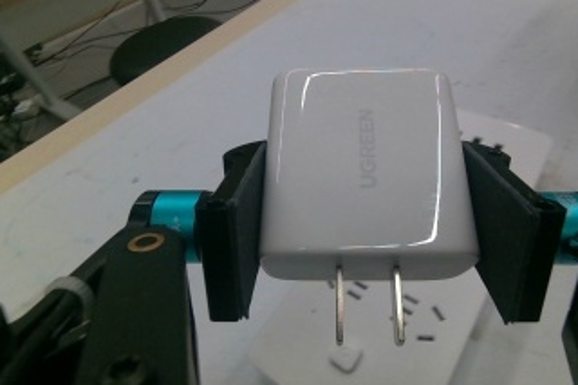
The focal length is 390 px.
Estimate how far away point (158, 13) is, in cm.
175.4
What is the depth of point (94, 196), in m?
0.31
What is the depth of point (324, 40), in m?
0.44
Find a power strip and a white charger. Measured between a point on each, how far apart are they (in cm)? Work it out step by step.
Power strip: at (297, 353), depth ≈ 18.2 cm
White charger: at (367, 217), depth ≈ 7.7 cm
Offset across the image ≈ 7.9 cm
Depth offset = 18.2 - 7.7 = 10.5 cm
Straight-line distance = √(offset across the image² + depth offset²) = √(7.9² + 10.5²) = 13.1 cm
